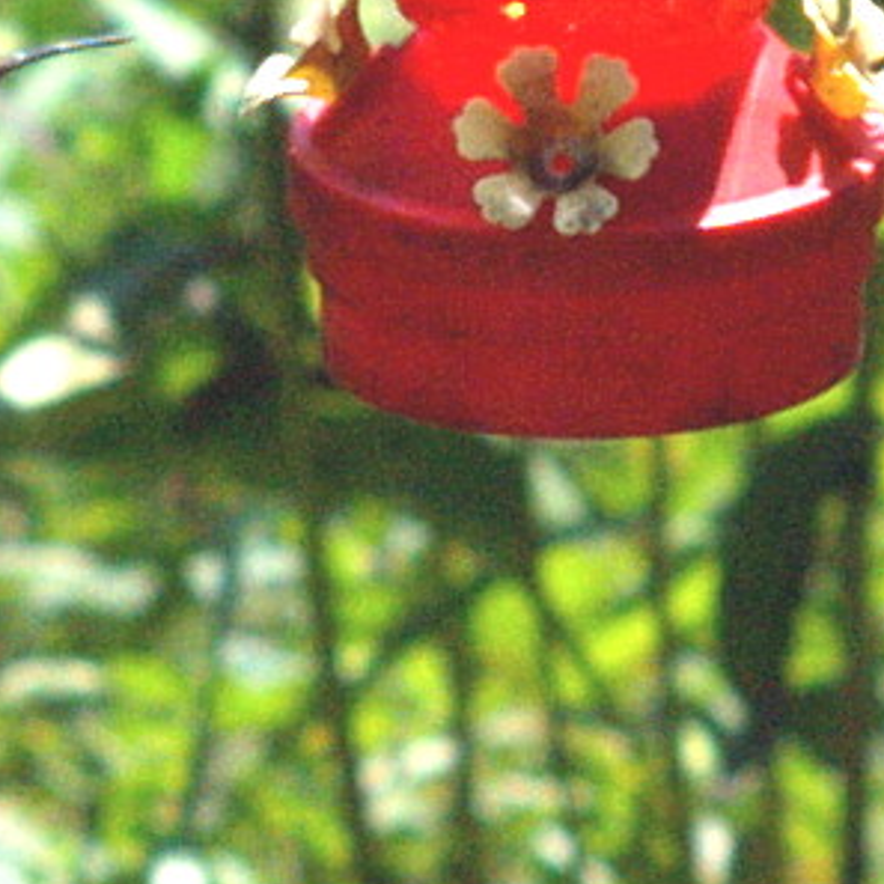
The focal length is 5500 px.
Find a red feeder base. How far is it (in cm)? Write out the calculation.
Location: (611, 296)
Edges: (308, 248), (873, 260)
Size in the image = sqrt((873 - 308)^2 + (260 - 248)^2) = 565 px
True size ≈ 8.9 cm
Distance from the camera = focal length * true size / size in the image = 5500 * 8.9 / 565 = 86.6 cm
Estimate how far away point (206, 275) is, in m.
1.132
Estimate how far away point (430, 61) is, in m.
0.911
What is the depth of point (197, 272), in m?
1.129
